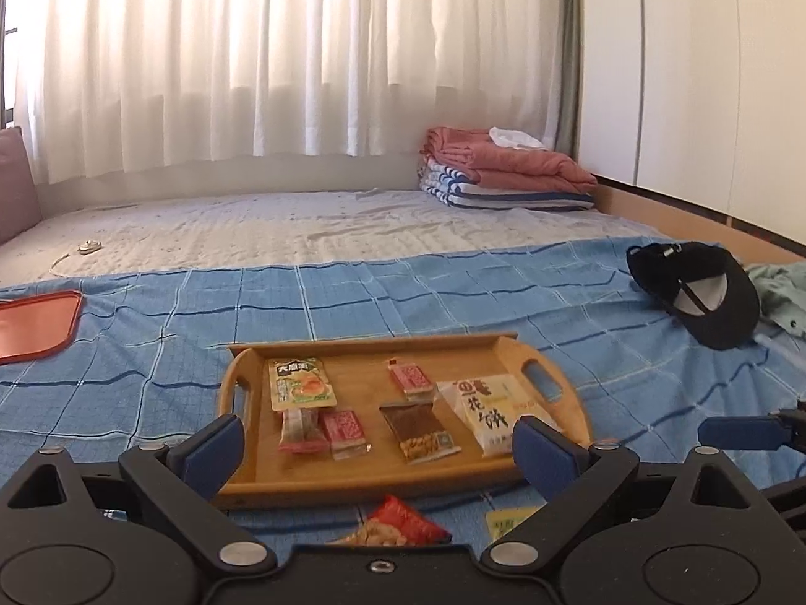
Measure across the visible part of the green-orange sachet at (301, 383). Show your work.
Physical size ~ 6.5 cm
Edge pixels: (269, 386), (329, 382)
Apparent size = sqrt((329 - 269)**2 + (386 - 382)**2) = 60 px
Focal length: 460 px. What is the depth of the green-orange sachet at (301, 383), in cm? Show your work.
Depth = focal length * physical size / apparent size = 460 * 6.5 / 60 = 49.8 cm
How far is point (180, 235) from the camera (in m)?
1.122
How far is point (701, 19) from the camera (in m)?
0.912
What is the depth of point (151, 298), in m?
0.721
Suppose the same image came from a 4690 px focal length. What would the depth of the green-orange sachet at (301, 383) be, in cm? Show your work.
Depth = focal length * physical size / apparent size = 4690 * 6.5 / 60 = 508.1 cm
